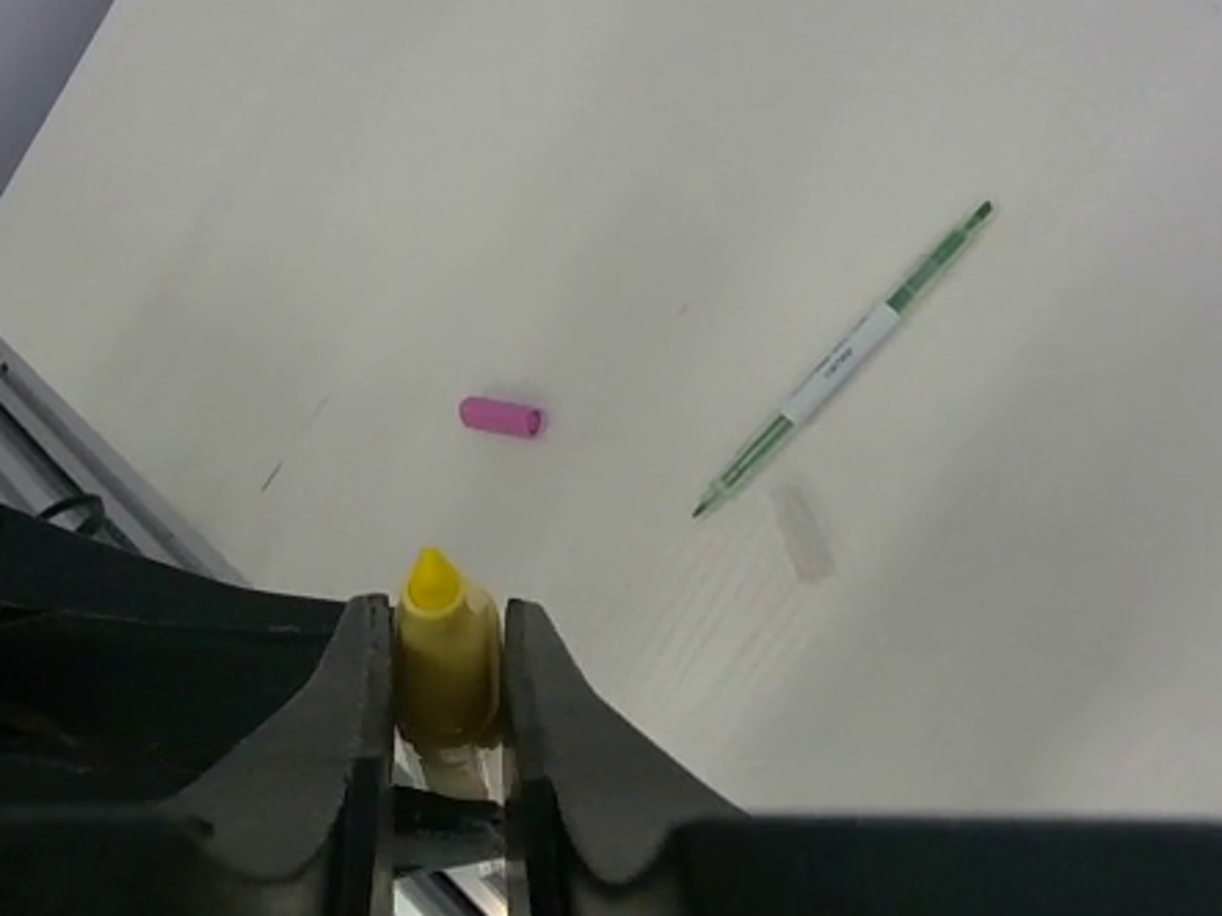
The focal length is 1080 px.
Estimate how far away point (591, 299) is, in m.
0.413
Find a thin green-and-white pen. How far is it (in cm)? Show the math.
Pixel: (856, 349)
Endpoints: (693, 516), (992, 207)
Size in pixels = sqrt((992 - 693)^2 + (516 - 207)^2) = 430 px
True size: about 13.9 cm
Depth = focal length * true size / size in pixels = 1080 * 13.9 / 430 = 34.9 cm
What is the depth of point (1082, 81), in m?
0.341
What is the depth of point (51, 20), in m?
0.616
